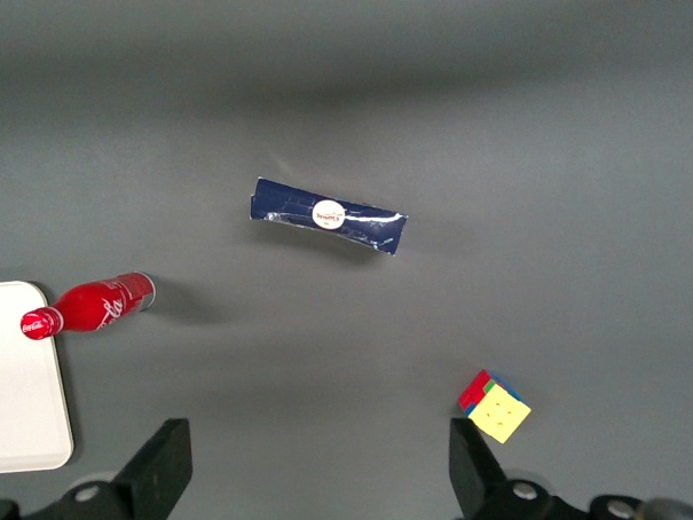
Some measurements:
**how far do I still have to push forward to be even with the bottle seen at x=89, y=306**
0.307 meters.

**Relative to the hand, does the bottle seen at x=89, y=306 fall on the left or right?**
Left.

